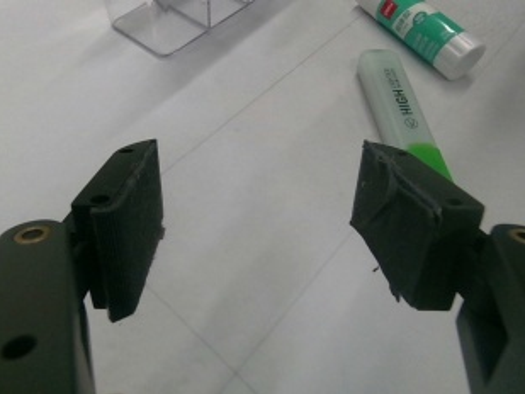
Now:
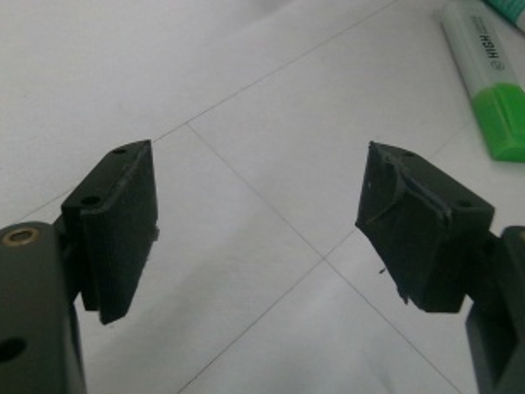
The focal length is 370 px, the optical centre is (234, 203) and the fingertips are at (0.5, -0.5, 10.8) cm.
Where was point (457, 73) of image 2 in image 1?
[376, 128]
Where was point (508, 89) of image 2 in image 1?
[423, 149]
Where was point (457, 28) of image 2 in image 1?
[372, 81]
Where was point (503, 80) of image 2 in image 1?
[418, 140]
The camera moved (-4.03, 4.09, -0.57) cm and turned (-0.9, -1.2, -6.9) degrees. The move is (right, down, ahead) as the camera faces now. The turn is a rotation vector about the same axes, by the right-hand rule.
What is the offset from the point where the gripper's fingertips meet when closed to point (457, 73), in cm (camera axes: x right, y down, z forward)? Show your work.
In image 1: (376, 128)
Lens distortion: small
Corrected for the turn = (376, 128) rotated by (0.9, 1.2, 6.9) degrees = (394, 140)
Shift in y = 140 - 73 = 67 px
Pixels from centre = 140 - 203 = -63 px
Depth = (focal length * move down - pixels from centre * move ahead) / shift = (370 * 4.09 - (-63) * (-0.57)) / 67 = (1513.3 - 35.91) / 67 = 1477.39 / 67 = 22.1 cm
Right of the camera = (x - centre x) * depth / focal length = (457 - 234) * 22.1 / 370 = 13.3 cm
Down from the camera = (y - centre y) * depth / focal length = (73 - 203) * 22.1 / 370 = -7.8 cm
From the fingertips = (right, down, depth) - fingertips = (13.3, -7.8, 22.1) - (0.5, -0.5, 10.8) = (12.8, -7.3, 11.3) cm
Between the fingers? no
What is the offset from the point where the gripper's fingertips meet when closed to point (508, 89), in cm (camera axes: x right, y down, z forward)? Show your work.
In image 1: (423, 149)
Lens distortion: small
Corrected for the turn = (423, 149) rotated by (0.9, 1.2, 6.9) degrees = (439, 166)
Shift in y = 166 - 89 = 77 px
Pixels from centre = 166 - 203 = -37 px
Depth = (focal length * move down - pixels from centre * move ahead) / shift = (370 * 4.09 - (-37) * (-0.57)) / 77 = (1513.3 - 21.09) / 77 = 1492.21 / 77 = 19.4 cm
Right of the camera: about 14.6 cm
Down from the camera: about -6.1 cm
From the fingertips = (right, down, depth) - fingertips = (14.6, -6.1, 19.4) - (0.5, -0.5, 10.8) = (14.1, -5.6, 8.6) cm
Between the fingers? no
